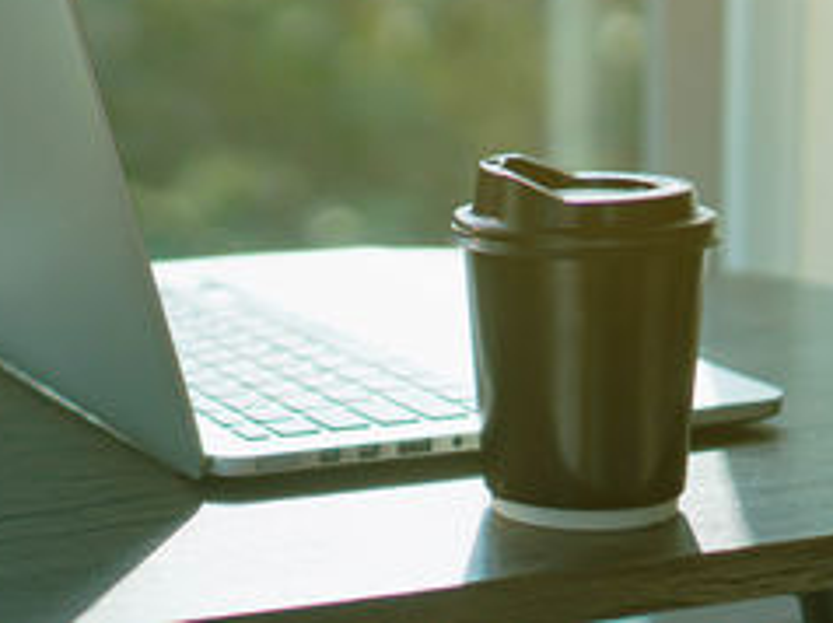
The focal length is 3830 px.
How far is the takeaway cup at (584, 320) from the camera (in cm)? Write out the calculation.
Edge pixels: (584, 172), (584, 531)
Actual size ≈ 11.8 cm
Size in pixels = 531 − 172 = 359 px
Depth = focal length × actual size / size in pixels = 3830 × 11.8 / 359 = 125.9 cm
